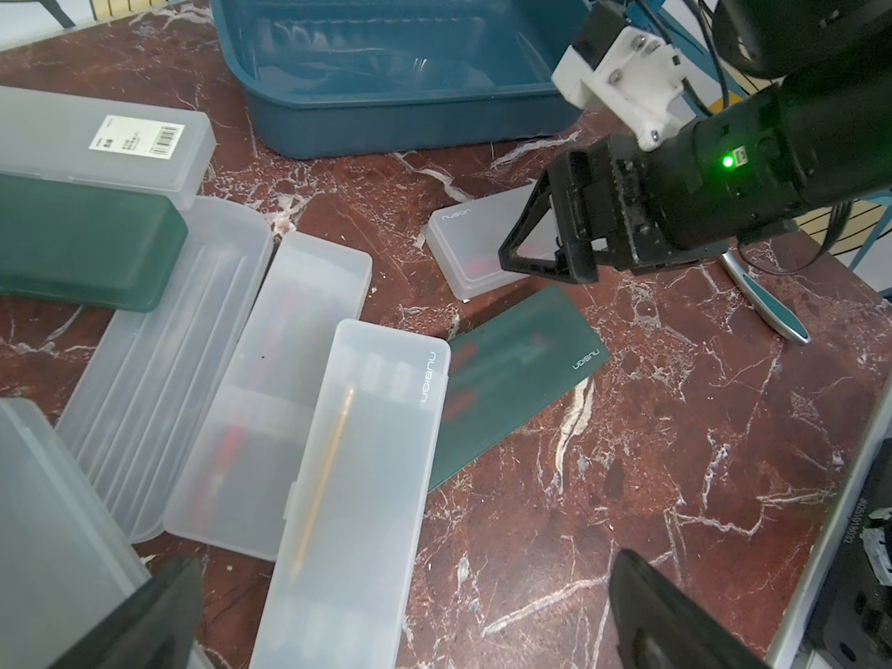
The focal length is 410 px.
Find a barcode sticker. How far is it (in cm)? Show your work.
Position in the image: (136, 137)
Edge pixels: (97, 131), (177, 142)
Span in the image = sqrt((177 - 97)^2 + (142 - 131)^2) = 81 px
Physical span ≈ 5.6 cm
Distance from the camera = focal length * physical span / span in the image = 410 * 5.6 / 81 = 28.3 cm
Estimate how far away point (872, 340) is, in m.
0.40
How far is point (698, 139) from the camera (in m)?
0.20
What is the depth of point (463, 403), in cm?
27.7
